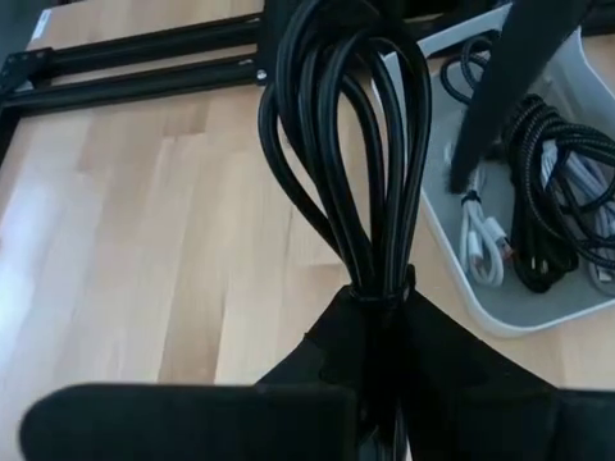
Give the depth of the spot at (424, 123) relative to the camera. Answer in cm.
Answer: 9.3 cm
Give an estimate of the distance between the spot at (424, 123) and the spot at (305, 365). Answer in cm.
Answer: 6.0 cm
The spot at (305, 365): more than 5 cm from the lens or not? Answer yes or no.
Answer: yes
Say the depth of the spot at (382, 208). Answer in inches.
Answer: 3.8 in
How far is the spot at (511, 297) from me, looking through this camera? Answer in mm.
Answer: 264 mm
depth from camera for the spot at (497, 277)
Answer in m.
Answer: 0.250 m
